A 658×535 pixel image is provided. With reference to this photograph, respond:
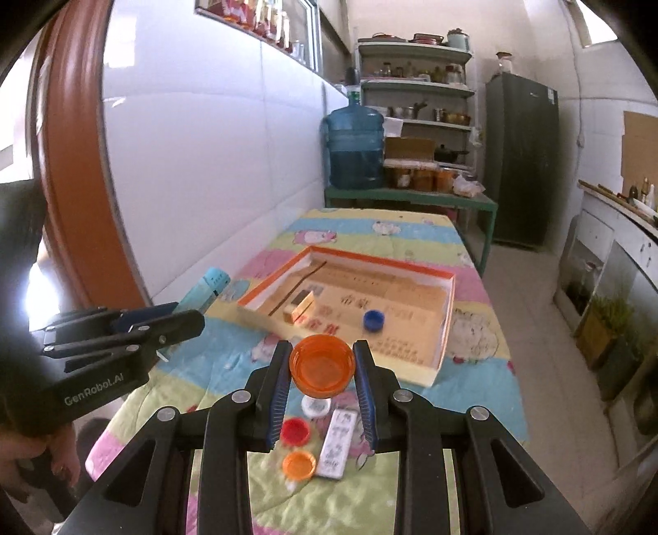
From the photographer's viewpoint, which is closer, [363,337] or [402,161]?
[363,337]

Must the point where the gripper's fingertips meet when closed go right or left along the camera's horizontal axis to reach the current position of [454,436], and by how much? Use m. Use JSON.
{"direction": "right", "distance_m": 0.040}

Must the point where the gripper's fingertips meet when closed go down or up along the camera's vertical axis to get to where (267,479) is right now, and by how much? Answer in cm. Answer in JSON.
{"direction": "down", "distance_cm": 15.2}

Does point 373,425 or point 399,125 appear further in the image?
point 399,125

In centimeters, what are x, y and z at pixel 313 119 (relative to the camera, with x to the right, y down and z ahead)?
(-4.2, -64.6, 86.4)

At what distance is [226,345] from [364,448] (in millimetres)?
234

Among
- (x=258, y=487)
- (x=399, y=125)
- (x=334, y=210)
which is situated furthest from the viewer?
(x=399, y=125)

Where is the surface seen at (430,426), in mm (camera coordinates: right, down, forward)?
(31, 42, 61)

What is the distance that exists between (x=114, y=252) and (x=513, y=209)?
7.681 feet

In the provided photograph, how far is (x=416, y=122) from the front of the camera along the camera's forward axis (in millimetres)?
1658

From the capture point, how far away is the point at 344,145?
1024 mm

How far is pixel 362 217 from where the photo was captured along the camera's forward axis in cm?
78.1

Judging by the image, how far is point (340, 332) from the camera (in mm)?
354

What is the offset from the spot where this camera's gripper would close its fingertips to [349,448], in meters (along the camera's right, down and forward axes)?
(0.025, 0.129, 0.082)

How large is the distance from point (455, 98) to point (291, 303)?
2.44 metres

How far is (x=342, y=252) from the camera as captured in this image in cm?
50.4

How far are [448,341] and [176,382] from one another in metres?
0.38

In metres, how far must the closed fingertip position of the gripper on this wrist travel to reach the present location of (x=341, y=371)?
0.02

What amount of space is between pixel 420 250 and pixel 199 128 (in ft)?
1.75

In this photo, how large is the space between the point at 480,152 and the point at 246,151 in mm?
2068

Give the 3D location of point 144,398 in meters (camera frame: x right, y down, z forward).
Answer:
(-0.238, 0.156, 0.249)

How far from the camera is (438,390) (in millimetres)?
258

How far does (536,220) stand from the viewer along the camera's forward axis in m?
1.56

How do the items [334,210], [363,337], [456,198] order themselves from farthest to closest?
[456,198] > [334,210] > [363,337]

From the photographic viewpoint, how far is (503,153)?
1.39 m

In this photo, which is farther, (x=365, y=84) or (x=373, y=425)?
(x=365, y=84)

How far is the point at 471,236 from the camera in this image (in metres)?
1.92
